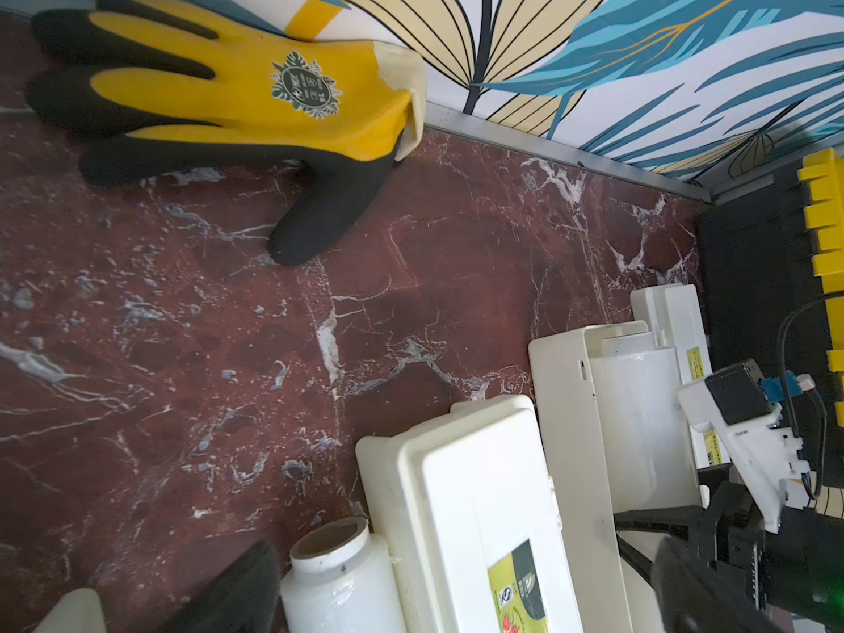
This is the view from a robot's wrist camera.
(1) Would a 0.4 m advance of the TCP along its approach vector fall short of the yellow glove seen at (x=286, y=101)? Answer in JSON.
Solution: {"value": false}
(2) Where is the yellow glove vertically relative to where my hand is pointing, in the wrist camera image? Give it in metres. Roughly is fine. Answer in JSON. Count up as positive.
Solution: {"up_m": 0.10}
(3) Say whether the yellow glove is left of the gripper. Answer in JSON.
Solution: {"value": true}
